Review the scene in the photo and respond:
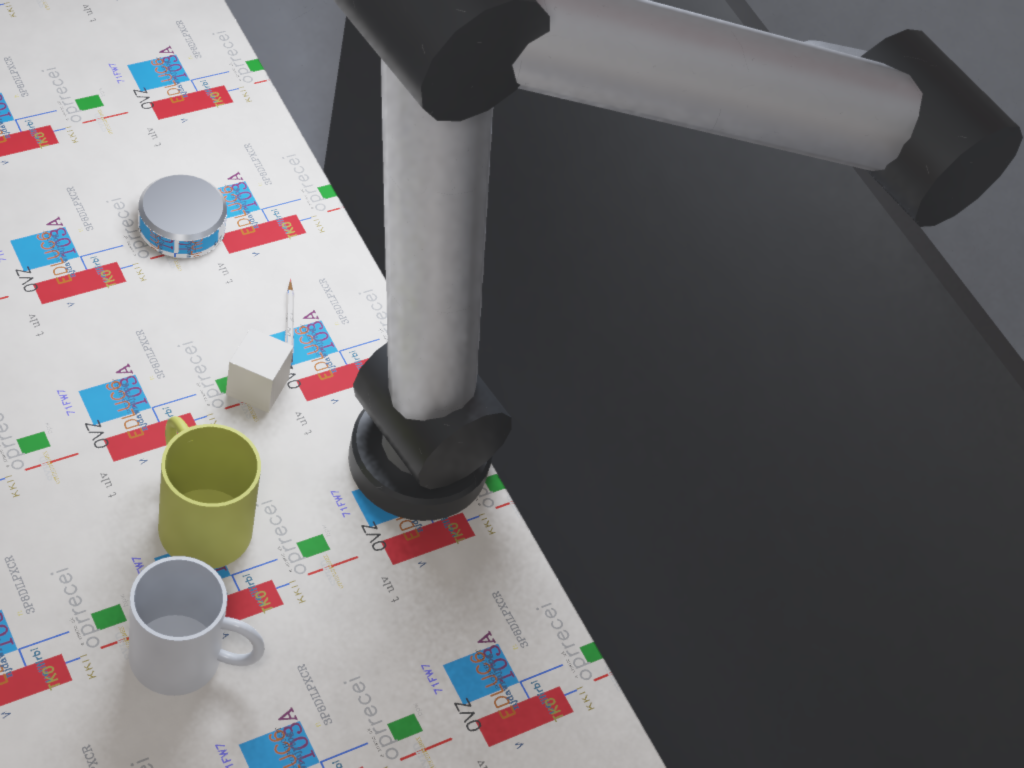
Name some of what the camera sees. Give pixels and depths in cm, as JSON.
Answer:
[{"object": "mug", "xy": [209, 479], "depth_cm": 158.4}]

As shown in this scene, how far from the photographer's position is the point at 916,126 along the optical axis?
1.27 metres

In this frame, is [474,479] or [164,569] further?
[474,479]

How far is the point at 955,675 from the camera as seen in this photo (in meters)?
1.70

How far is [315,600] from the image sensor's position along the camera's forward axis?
1556mm

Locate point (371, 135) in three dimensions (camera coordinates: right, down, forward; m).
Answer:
(-0.204, -0.360, 2.596)

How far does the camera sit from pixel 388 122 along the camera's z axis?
3.986ft

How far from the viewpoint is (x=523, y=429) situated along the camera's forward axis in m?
2.42

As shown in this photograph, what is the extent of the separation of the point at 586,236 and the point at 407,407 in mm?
632

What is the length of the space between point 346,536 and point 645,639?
0.77m

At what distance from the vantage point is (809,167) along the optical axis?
65.76 inches

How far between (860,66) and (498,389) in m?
1.24

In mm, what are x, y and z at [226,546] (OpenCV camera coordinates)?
(-244, 139, 1533)

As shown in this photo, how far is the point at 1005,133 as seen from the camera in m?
1.27

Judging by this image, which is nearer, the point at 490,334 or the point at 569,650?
the point at 569,650

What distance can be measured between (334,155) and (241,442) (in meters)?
1.29

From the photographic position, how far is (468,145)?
3.995 feet

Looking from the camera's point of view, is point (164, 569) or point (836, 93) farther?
point (164, 569)
